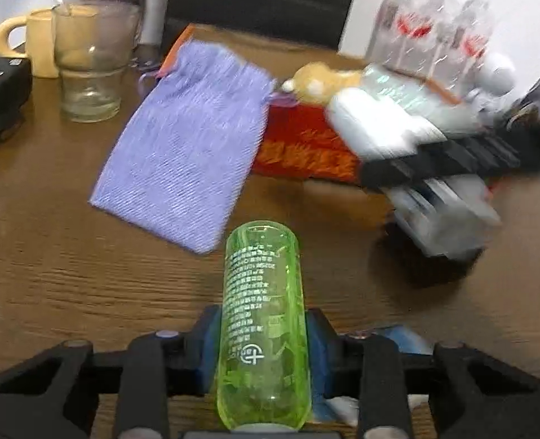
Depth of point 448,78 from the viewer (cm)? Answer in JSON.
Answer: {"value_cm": 69.7}
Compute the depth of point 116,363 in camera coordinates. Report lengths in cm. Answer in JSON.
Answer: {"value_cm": 9.1}
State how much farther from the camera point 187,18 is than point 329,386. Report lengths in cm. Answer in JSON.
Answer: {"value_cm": 43.2}
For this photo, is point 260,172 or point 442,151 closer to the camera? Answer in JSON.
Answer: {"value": "point 442,151"}
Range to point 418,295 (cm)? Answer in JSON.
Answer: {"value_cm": 27.3}
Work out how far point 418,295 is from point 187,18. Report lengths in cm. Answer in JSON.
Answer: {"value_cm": 47.0}
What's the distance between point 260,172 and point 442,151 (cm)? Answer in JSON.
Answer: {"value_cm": 21.3}
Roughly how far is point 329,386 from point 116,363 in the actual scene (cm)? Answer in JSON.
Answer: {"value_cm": 5.2}
